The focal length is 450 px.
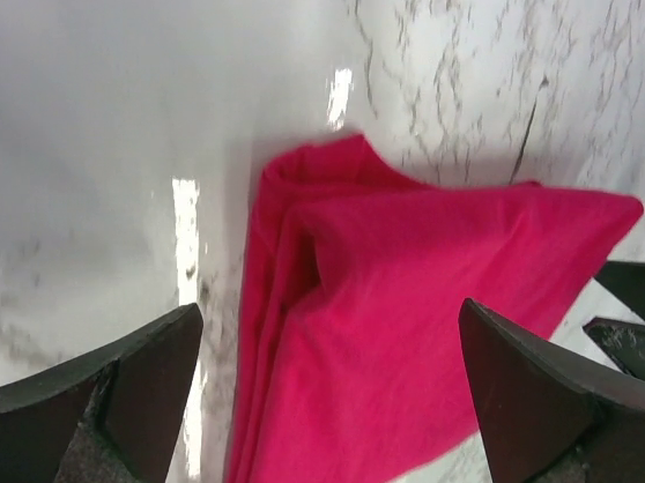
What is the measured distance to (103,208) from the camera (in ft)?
0.47

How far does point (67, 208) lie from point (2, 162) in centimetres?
2.1

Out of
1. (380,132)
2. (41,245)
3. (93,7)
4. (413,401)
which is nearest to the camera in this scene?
(93,7)

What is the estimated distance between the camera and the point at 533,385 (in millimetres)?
90

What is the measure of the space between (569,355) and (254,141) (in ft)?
0.39

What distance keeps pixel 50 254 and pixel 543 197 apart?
212 mm

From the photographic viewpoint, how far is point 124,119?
136mm

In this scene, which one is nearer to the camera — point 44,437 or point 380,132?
point 44,437

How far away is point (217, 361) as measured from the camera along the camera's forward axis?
0.664 feet

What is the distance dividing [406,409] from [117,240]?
7.17 inches

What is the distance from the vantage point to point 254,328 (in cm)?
19.5

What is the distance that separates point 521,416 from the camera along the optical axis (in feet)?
0.31

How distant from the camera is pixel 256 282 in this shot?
18.6 cm

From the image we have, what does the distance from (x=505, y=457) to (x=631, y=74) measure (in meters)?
0.28

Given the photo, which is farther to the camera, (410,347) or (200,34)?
(410,347)

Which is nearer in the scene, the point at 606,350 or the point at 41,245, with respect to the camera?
the point at 41,245

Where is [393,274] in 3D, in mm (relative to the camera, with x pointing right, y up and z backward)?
(26, -12, -163)

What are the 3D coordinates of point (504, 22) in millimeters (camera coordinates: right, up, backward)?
(82, 98, -202)

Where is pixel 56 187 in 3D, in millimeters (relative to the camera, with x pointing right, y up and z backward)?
(-78, 16, -134)

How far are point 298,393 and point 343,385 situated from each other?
0.02 metres

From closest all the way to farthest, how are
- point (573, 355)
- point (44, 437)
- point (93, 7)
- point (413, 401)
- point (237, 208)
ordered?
point (44, 437) → point (573, 355) → point (93, 7) → point (237, 208) → point (413, 401)

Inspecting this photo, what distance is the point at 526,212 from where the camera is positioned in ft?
0.69

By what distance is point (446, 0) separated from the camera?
0.587ft
